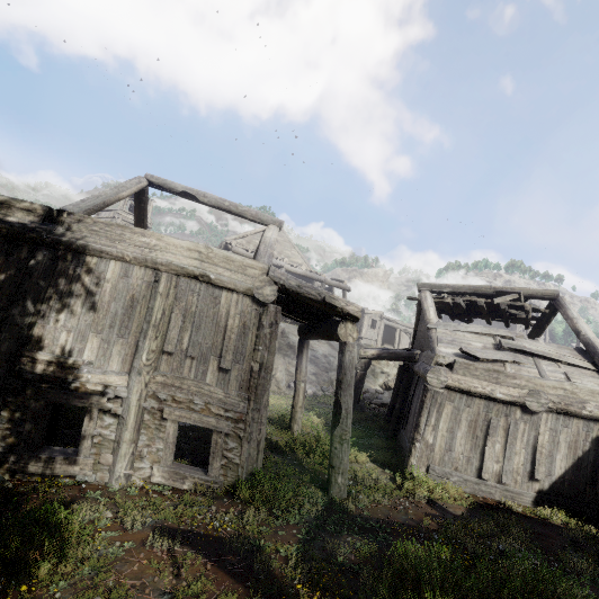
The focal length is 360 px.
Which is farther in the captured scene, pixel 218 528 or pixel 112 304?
pixel 112 304

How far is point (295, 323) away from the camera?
32287mm

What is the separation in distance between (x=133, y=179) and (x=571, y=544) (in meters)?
14.8

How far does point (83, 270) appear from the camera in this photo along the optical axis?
24.6ft

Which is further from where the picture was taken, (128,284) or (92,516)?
(128,284)

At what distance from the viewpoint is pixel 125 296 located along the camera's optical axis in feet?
24.9

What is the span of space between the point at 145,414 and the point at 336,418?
160 inches

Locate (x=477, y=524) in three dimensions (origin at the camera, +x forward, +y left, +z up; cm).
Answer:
(739, -369, -464)

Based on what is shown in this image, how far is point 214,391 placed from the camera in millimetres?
7654

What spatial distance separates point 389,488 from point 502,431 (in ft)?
11.2

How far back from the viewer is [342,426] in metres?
8.11

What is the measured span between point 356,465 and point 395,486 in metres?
1.56

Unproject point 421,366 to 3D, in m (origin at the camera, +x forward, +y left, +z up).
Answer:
(11.41, -3.90, -2.14)

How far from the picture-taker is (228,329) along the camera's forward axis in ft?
25.9

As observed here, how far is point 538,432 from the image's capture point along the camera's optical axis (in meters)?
9.22

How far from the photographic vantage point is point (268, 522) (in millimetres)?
6378

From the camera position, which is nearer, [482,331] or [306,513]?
[306,513]

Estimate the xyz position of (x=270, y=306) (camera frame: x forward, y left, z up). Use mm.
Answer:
(8120, 641, -167)

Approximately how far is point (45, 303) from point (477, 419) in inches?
416

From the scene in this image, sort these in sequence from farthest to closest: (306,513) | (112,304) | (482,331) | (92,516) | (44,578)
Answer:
1. (482,331)
2. (112,304)
3. (306,513)
4. (92,516)
5. (44,578)

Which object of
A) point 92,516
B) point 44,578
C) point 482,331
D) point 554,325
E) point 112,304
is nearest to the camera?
point 44,578

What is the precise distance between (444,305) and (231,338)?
1087cm

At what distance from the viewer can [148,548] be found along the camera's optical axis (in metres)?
5.16
